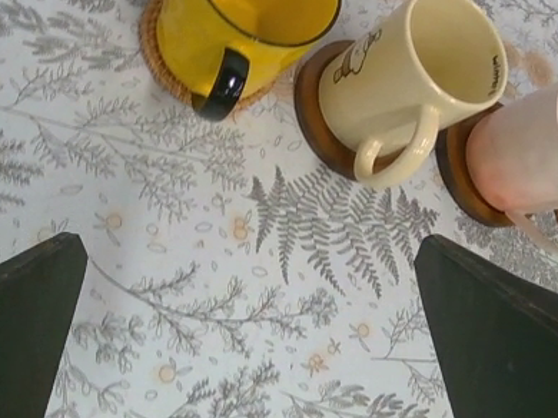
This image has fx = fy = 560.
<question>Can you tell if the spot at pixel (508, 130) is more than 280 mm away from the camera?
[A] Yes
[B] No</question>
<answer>[A]</answer>
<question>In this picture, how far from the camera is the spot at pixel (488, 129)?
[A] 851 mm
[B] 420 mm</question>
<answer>[B]</answer>
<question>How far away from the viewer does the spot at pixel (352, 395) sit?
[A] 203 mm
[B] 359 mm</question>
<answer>[B]</answer>
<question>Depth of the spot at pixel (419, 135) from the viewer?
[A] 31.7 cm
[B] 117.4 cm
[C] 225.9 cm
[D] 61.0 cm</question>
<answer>[A]</answer>
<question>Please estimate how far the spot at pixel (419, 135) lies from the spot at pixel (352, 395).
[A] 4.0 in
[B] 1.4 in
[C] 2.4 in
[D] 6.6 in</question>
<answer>[D]</answer>
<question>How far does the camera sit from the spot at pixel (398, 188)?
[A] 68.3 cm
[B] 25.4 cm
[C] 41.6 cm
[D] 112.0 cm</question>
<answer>[C]</answer>
